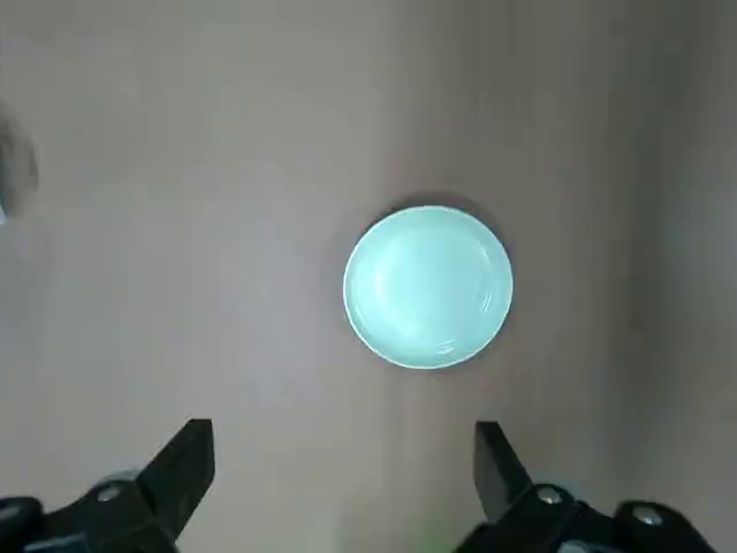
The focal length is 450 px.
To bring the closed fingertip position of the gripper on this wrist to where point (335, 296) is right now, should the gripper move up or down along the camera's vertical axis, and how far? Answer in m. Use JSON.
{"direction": "up", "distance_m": 0.034}

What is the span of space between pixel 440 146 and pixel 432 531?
1.711 ft

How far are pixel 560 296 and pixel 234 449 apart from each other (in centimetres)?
46.9

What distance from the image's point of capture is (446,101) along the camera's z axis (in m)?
0.494

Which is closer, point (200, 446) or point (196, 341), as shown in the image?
point (200, 446)

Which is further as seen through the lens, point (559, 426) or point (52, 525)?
point (559, 426)

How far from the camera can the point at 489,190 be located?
0.517 m

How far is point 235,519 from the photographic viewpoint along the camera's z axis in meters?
0.628

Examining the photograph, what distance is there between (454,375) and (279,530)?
339 millimetres

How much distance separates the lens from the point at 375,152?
508mm

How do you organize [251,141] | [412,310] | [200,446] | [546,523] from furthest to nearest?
[412,310] > [251,141] > [200,446] > [546,523]

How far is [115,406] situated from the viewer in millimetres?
586

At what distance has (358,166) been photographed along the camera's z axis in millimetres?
512

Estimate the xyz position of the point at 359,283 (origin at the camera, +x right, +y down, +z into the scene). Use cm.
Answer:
(-1.3, 0.1, 53.8)

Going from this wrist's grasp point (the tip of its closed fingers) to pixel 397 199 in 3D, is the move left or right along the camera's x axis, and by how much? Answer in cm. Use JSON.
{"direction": "right", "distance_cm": 4.0}

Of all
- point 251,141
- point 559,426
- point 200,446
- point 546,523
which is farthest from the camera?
point 559,426

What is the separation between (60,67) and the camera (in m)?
0.485

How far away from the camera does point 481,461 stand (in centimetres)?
13.1

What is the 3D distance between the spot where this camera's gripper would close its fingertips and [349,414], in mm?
450

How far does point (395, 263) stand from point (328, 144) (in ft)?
0.516

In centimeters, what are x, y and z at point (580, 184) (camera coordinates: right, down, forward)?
(24.3, -11.3, 51.3)

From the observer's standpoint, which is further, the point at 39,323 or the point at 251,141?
the point at 39,323

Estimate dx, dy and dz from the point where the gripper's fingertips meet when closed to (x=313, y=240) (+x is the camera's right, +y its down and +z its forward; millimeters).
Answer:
(-59, -101, 377)

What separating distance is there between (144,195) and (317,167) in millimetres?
205

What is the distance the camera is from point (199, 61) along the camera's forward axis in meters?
0.483

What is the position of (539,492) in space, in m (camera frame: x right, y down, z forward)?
(0.037, 0.046, 0.097)

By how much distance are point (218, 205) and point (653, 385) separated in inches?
23.28
